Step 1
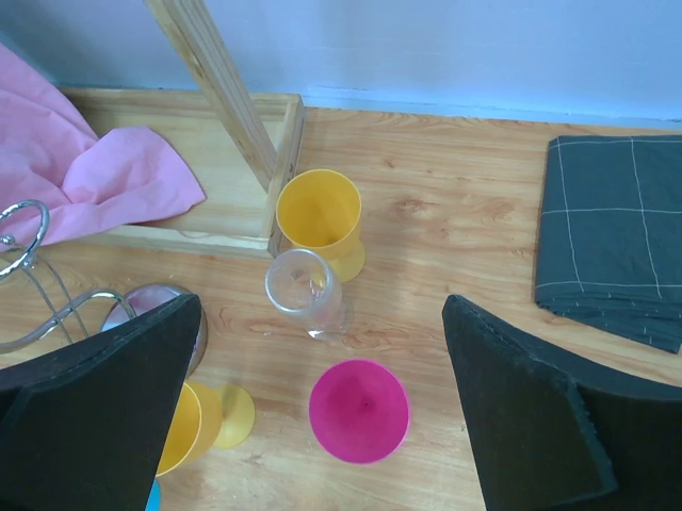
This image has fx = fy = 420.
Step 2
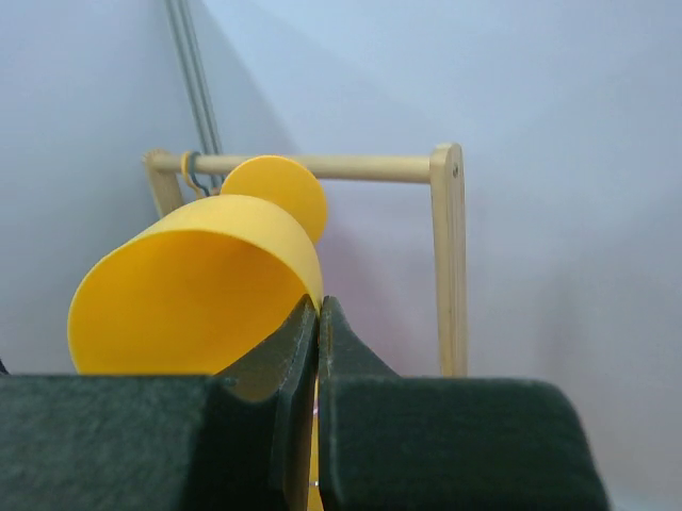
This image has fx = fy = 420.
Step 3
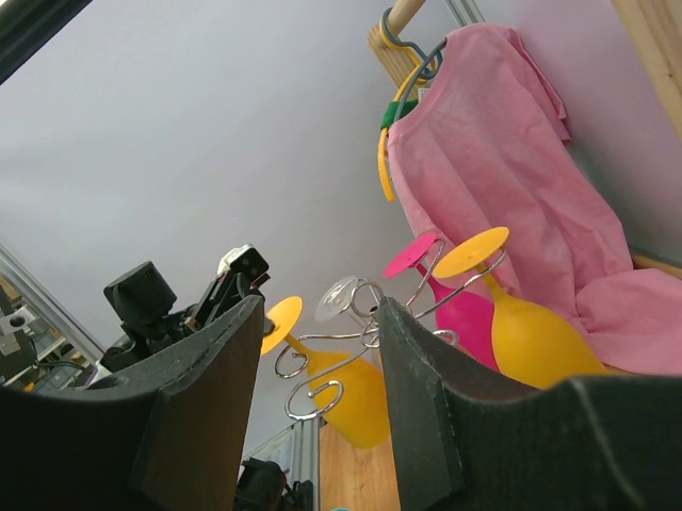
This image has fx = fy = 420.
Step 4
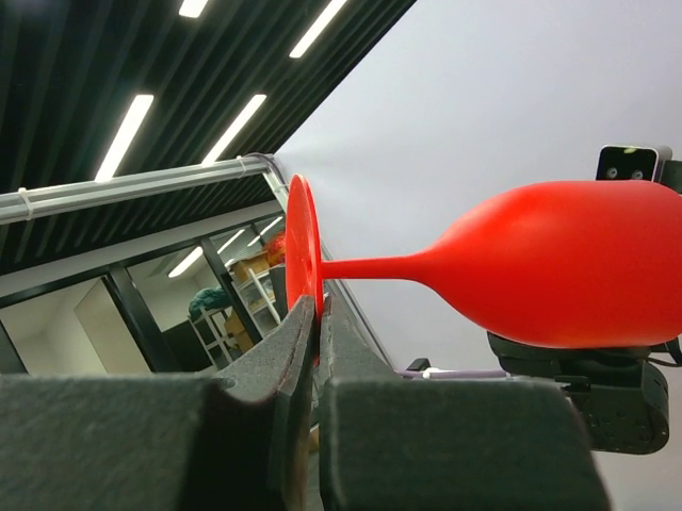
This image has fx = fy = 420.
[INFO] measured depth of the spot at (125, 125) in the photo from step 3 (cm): 79.1
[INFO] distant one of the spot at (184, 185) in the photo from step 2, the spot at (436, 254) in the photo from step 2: spot at (184, 185) in the photo from step 2
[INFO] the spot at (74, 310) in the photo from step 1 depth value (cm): 57.4
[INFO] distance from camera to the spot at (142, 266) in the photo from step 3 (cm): 48.9
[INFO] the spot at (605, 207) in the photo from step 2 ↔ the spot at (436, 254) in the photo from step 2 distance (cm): 23.6
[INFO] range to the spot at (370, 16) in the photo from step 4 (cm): 281.6
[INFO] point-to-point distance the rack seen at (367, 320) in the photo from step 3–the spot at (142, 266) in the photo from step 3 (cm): 27.6
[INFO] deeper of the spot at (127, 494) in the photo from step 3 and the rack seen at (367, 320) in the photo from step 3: rack seen at (367, 320) in the photo from step 3
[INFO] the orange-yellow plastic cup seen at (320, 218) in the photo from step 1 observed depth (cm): 48.0
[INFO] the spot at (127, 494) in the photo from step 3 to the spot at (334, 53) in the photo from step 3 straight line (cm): 82.5
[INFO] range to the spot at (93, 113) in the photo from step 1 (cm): 67.4
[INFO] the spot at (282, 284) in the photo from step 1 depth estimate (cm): 38.7
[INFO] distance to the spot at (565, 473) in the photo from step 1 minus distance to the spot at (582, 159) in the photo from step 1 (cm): -46.2
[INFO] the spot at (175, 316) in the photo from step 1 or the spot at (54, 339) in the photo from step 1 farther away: spot at (54, 339) in the photo from step 1
